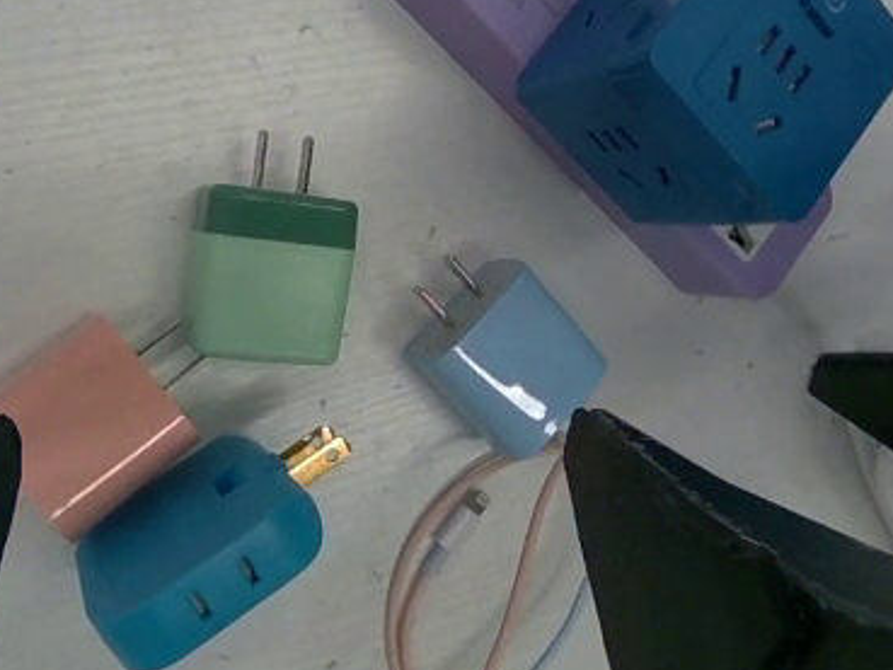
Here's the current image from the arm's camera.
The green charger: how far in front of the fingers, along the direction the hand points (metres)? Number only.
0.081
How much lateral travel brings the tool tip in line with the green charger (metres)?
0.009 to the left
